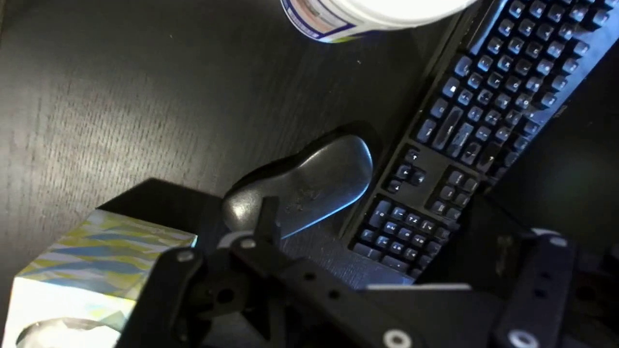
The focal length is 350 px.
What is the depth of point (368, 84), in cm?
38.4
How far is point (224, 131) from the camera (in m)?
0.38
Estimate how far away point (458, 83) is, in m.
0.37
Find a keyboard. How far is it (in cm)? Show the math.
Location: (516, 64)
Endpoints: (431, 84), (522, 153)
Apparent span = sqrt((522 - 431)^2 + (153 - 84)^2) = 114 px
True span ≈ 12.7 cm
Depth = focal length * true span / apparent span = 350 * 12.7 / 114 = 39.0 cm
